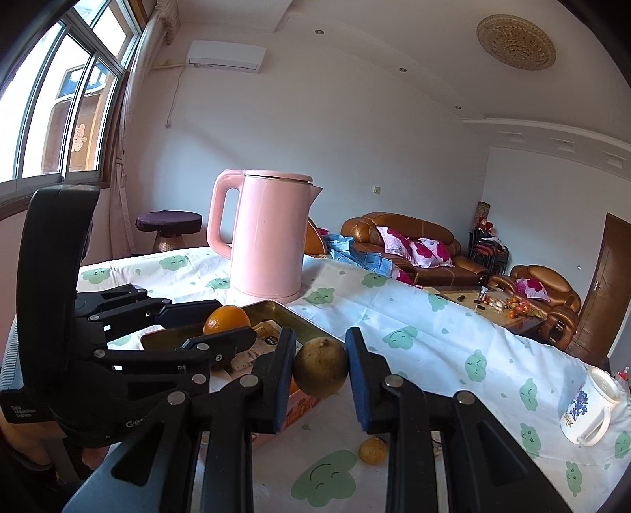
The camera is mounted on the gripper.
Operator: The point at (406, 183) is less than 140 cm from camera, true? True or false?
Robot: false
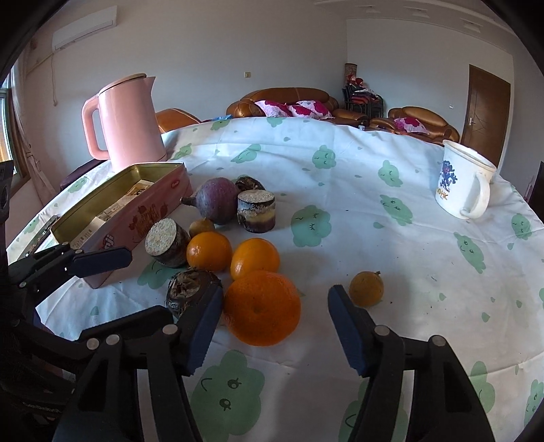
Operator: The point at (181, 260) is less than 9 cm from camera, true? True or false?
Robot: false
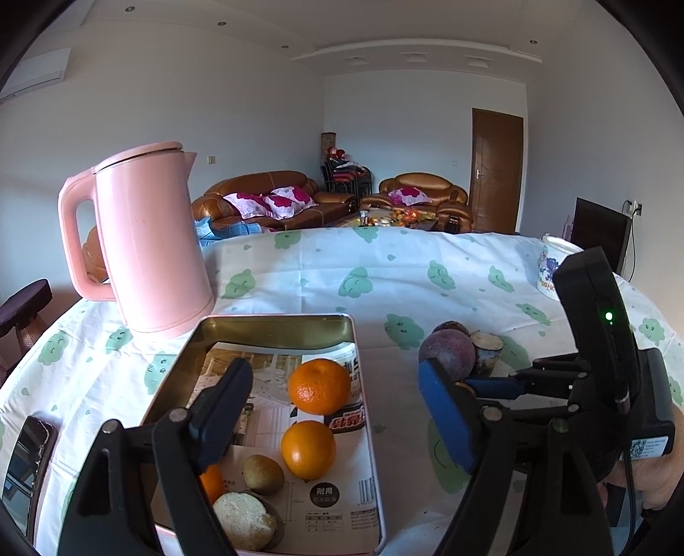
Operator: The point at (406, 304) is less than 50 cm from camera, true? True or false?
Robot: true
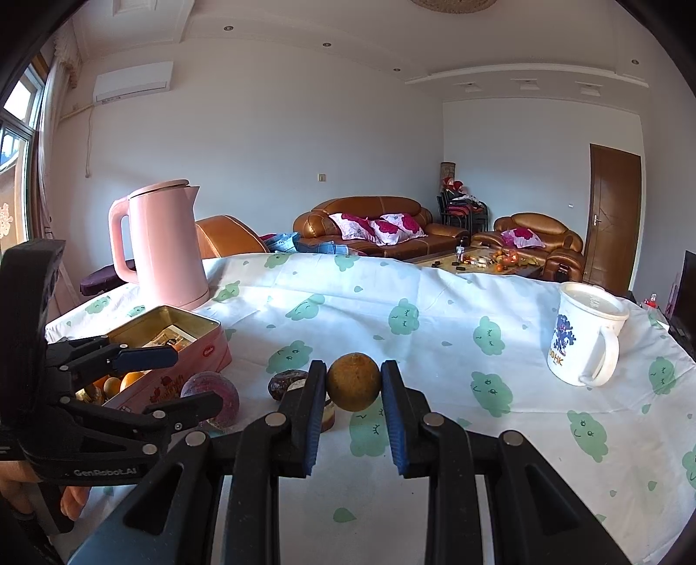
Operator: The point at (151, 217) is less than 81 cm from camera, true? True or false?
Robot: true
